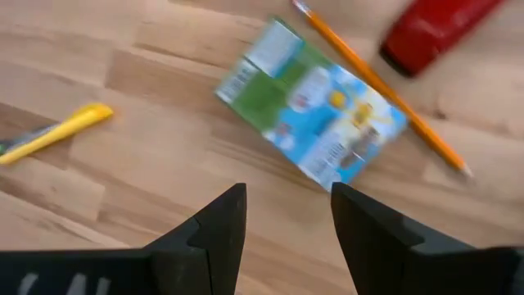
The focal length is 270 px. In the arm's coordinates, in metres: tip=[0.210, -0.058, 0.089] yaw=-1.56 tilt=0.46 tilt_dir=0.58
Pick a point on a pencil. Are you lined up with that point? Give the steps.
Pencil: at (366, 73)
Where the gripper would land: (309, 177)
Offset right in the picture ≈ 0.040 m
Offset up in the picture ≈ 0.077 m
Picture right, in the arm's axes = (cos(yaw), sin(yaw)) = (cos(-1.56), sin(-1.56)) = (0.011, -1.000)
Picture up, in the arm's axes = (-sin(yaw), cos(yaw)) = (1.000, 0.011)
Move = offset right × picture right + offset up × picture up = 0.040 × (0.011, -1.000) + 0.077 × (1.000, 0.011) = (0.077, -0.039) m
Target = tip + move = (0.210, -0.058) + (0.077, -0.039) = (0.287, -0.097) m
Length of the move = √(0.077² + (-0.039)²) = 0.086 m
Lined up (within 0.02 m)? 0.086 ≥ 0.02, so no
